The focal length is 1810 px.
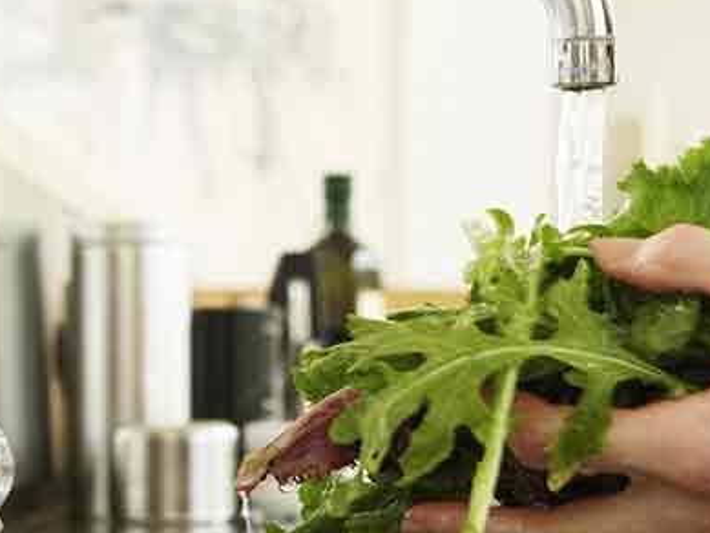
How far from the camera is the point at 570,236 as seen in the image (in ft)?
1.96

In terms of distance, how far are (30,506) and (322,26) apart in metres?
2.83

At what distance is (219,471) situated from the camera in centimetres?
196

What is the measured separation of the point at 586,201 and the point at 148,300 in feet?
4.79

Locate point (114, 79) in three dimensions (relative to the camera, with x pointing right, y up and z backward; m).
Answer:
(-0.63, 0.49, -4.77)

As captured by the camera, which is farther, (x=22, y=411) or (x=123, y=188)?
(x=123, y=188)

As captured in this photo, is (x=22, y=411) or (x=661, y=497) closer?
(x=661, y=497)

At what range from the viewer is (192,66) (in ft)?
15.6

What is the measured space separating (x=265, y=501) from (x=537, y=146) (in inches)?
105

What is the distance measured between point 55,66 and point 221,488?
9.80ft

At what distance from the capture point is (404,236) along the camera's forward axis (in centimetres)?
452

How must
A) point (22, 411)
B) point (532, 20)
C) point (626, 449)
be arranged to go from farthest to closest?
1. point (532, 20)
2. point (22, 411)
3. point (626, 449)

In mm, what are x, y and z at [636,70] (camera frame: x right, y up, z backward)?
(740, 516, -4781)

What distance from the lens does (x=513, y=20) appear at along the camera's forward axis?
175 inches

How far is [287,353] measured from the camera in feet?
8.67

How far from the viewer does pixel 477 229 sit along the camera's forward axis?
2.00ft

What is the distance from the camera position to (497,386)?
0.52 m

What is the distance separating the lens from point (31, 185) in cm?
220

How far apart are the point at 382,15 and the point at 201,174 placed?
62 centimetres

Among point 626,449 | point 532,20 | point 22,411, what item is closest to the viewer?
point 626,449

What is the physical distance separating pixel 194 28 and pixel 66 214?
2.35 meters

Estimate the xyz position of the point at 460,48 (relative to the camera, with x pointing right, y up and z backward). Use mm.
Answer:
(261, 536, -4492)

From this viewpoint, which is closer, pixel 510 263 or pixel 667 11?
pixel 510 263
